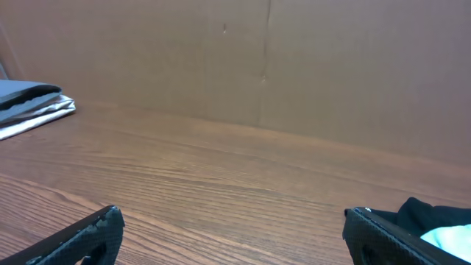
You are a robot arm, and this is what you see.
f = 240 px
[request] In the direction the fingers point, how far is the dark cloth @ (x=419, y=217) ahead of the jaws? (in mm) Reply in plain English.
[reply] 186 mm from the fingertips.
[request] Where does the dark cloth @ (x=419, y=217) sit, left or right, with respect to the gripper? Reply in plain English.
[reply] Right!
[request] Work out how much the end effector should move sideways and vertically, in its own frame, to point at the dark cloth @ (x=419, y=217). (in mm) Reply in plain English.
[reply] Move the gripper 264 mm right and 180 mm down.
